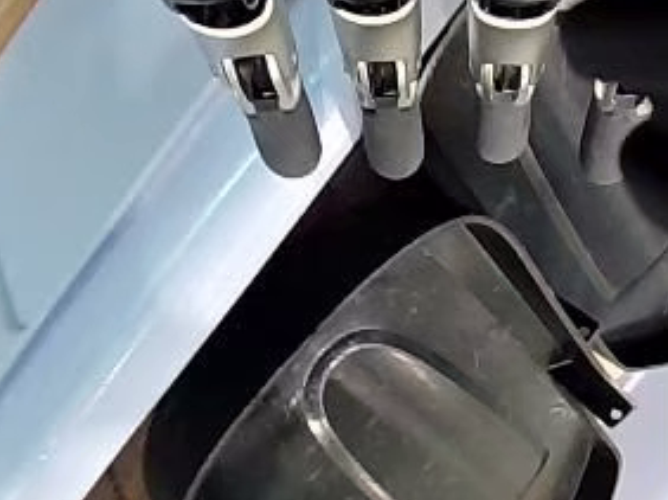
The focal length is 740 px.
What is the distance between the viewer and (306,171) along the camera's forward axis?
0.486 feet

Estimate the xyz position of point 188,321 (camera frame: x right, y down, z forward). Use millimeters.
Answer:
(-29, 15, 157)

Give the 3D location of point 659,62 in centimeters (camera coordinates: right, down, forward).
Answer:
(2.4, -1.4, 5.4)

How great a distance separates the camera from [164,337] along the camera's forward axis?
0.514 feet

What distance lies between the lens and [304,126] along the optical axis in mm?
151

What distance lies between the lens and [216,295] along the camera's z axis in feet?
0.513

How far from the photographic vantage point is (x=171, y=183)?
0.502 ft

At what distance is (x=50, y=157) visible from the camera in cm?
28.7

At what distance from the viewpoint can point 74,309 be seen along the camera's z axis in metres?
0.159

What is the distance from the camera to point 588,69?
0.064m

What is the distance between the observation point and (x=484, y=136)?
6.71 inches
